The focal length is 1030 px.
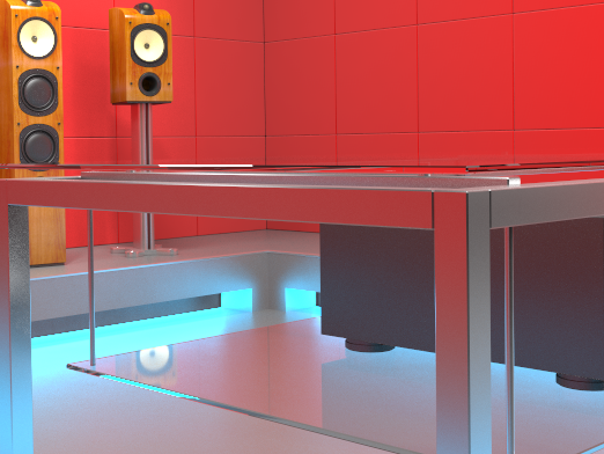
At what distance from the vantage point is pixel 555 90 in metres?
4.33

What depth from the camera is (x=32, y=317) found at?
3557 mm

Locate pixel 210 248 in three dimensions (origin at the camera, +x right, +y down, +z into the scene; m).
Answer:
(-0.41, 0.09, 4.54)

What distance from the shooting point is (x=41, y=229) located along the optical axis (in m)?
3.87

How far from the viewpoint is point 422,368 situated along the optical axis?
104 centimetres

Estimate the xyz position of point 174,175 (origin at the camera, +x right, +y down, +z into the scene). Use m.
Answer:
(-0.12, -0.05, 0.94)

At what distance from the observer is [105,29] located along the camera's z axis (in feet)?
15.4

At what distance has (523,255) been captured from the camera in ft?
3.15

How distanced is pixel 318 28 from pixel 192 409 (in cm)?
287

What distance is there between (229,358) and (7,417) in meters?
0.24

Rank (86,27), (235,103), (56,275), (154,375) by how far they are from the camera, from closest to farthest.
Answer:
(154,375)
(56,275)
(86,27)
(235,103)

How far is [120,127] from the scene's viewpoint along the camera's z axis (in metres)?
4.77

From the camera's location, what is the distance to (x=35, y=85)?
3807 millimetres

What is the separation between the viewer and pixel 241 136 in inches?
211

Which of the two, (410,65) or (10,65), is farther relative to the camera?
(410,65)

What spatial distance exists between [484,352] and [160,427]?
204 centimetres

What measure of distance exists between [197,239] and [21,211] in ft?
13.1

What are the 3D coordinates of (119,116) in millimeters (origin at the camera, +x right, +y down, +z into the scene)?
(-857, -519, 4763)

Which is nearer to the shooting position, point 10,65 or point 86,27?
point 10,65

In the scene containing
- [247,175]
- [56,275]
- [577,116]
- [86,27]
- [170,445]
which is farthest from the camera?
[86,27]

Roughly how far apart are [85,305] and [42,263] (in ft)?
0.97

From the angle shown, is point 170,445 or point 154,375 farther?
point 170,445

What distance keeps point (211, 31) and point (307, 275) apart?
1568 millimetres
